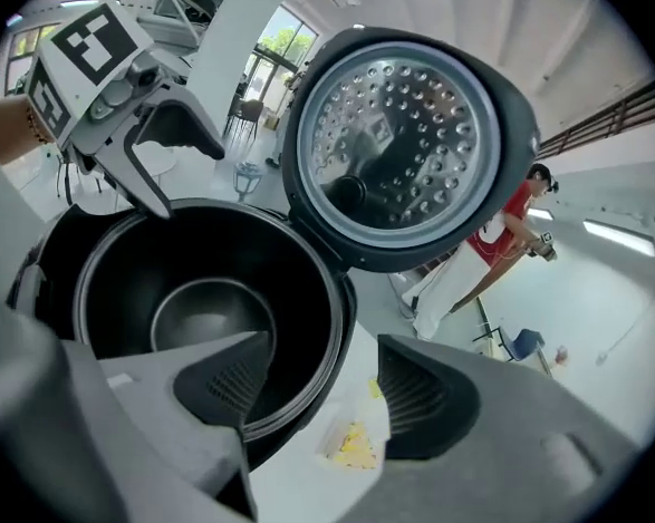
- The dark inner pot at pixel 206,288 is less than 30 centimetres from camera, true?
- yes
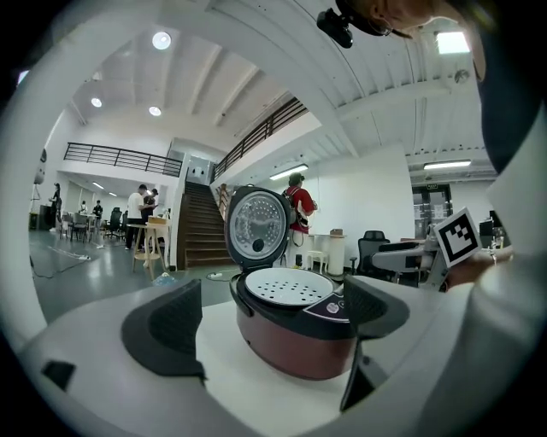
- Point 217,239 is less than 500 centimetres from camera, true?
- yes
